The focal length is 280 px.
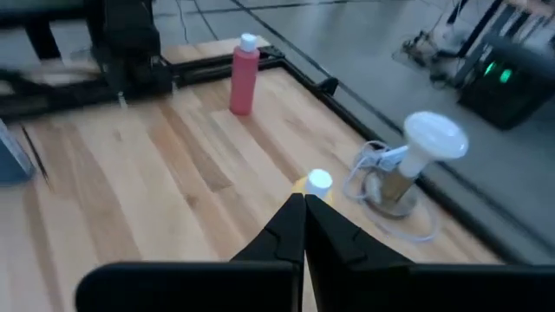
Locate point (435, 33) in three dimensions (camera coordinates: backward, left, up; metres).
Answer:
(-3.081, -1.741, 1.360)

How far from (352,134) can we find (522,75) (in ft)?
7.86

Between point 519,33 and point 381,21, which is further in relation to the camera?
point 381,21

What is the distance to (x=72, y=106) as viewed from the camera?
1.728 feet

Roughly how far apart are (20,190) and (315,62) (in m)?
2.45

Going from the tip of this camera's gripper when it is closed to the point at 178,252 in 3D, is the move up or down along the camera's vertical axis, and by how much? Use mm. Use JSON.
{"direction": "down", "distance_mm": 115}

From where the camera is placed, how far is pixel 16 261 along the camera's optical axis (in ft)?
1.13

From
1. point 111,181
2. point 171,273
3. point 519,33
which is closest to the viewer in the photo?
point 171,273

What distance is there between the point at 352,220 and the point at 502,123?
2645mm

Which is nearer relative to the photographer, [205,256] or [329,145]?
[205,256]

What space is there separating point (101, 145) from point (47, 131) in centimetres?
9.6

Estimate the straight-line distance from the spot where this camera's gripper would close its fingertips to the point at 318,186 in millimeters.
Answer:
201

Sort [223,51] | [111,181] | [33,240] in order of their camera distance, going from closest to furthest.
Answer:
[33,240]
[111,181]
[223,51]

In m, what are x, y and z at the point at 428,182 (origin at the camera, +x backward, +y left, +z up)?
(-0.559, -0.301, -0.051)

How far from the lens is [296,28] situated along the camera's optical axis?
3.07 metres

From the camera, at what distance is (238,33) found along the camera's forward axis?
2.71 meters

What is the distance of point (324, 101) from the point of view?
699mm

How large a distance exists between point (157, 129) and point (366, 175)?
0.41 m

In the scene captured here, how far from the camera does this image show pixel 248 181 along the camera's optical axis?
0.50 meters

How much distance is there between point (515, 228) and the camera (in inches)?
67.54

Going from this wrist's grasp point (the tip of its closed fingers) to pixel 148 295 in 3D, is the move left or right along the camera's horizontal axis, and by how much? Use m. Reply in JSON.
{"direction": "left", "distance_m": 0.027}

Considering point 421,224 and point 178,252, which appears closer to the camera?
point 178,252

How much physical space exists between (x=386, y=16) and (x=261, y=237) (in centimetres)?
452.0

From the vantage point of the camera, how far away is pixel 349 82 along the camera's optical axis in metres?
2.50

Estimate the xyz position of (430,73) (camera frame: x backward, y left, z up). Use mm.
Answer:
(-2835, -1547, 846)

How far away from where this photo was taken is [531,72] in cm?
213.6

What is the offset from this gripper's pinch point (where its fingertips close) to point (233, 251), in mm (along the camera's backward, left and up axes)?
(-298, 74, -119)
